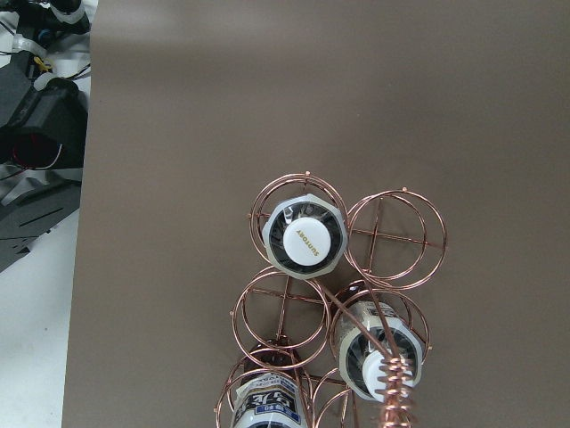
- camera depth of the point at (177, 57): 48.7 centimeters.
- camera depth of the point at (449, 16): 47.9 centimeters.
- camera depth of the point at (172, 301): 48.6 centimeters.
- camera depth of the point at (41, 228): 54.4 centimeters.
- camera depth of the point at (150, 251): 48.7 centimeters.
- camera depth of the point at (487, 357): 47.6 centimeters.
